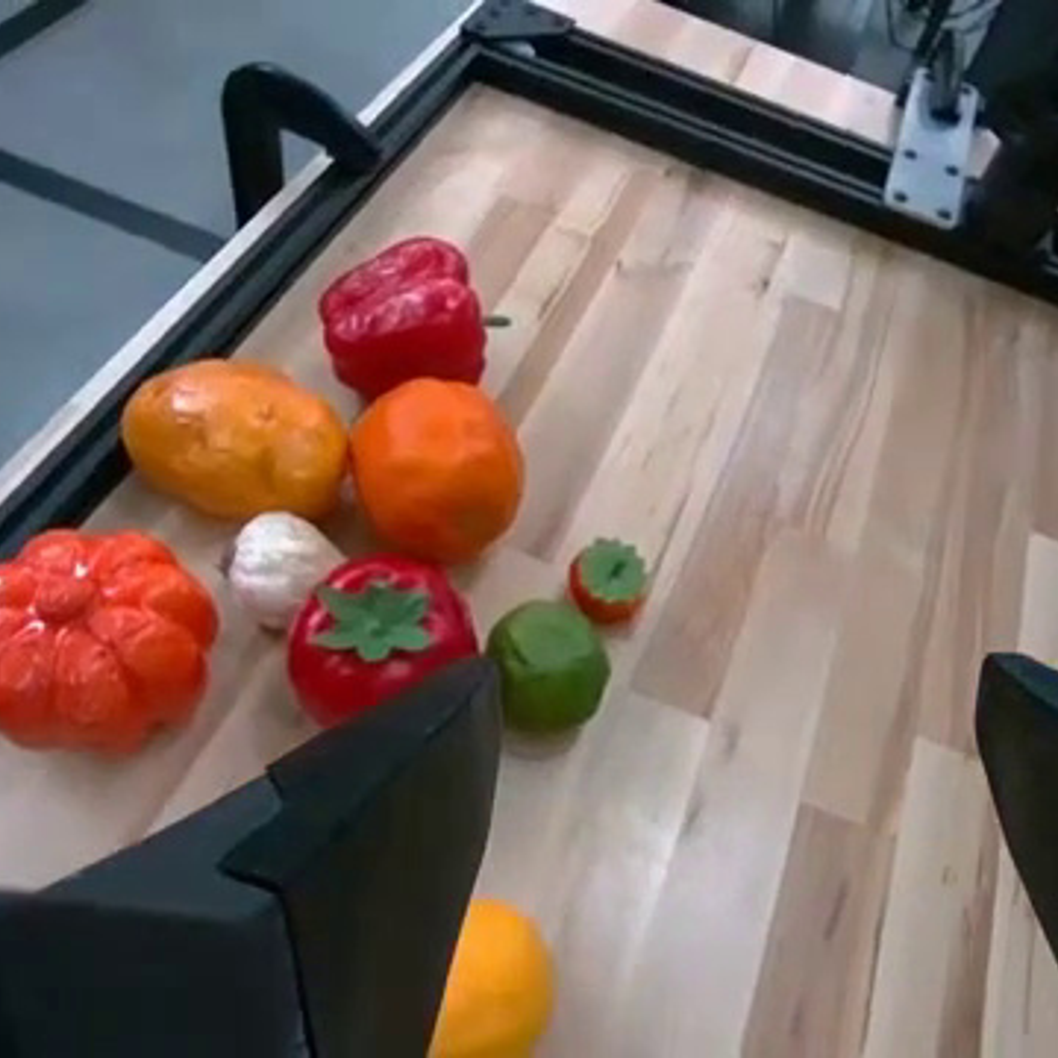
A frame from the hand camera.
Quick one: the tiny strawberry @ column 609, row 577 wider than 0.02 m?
Yes
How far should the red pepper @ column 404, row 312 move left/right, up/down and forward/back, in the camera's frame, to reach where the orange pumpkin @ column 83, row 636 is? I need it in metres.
Left 0.076 m; down 0.132 m; back 0.110 m
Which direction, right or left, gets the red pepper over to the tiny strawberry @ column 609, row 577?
Right
